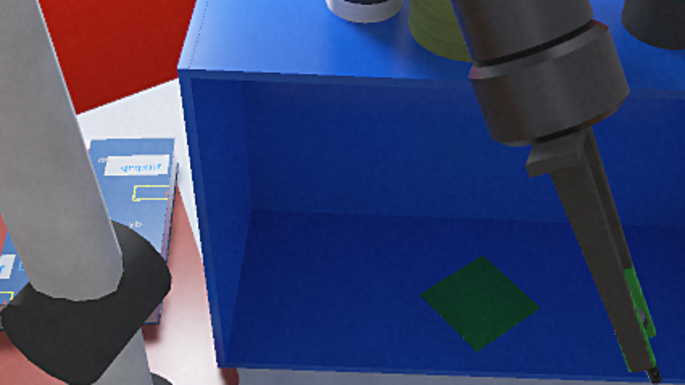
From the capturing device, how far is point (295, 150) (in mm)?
913

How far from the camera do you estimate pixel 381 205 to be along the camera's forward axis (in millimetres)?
959

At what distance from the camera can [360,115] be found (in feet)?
2.880

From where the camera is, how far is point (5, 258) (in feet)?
2.932

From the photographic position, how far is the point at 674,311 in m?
0.887

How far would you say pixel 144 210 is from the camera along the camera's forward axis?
0.934 meters

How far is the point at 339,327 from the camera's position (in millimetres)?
876

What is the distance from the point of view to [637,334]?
43.5 cm

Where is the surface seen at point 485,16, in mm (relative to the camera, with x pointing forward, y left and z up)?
(400, -59, 72)

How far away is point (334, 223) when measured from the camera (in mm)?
962
